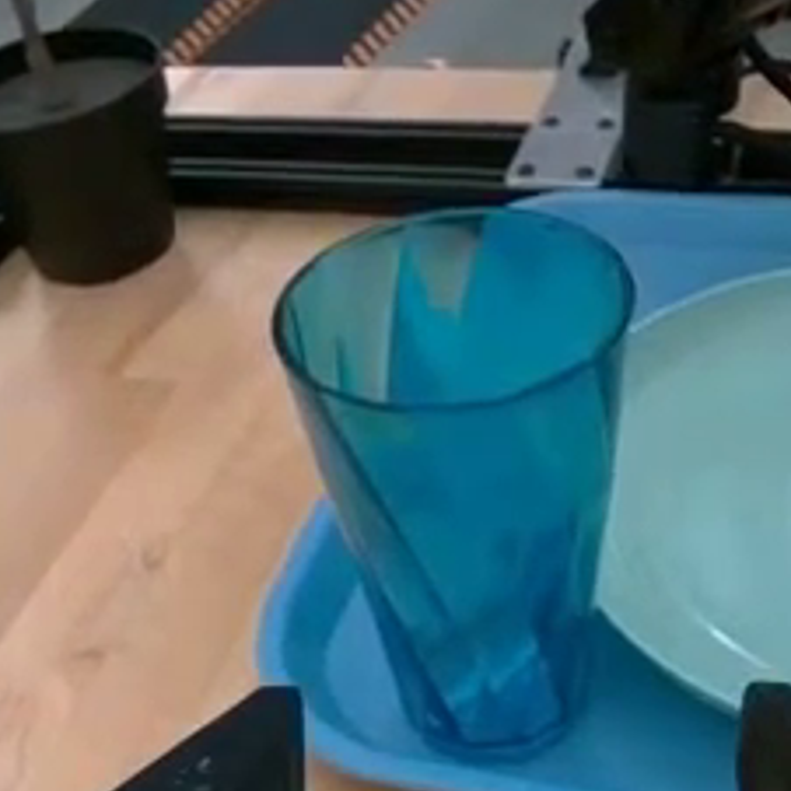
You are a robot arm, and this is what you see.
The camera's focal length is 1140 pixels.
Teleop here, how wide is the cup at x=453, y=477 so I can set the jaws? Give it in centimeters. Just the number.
7.8
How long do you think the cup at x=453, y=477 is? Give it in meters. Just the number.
0.146
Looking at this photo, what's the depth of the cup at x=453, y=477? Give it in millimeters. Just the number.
278
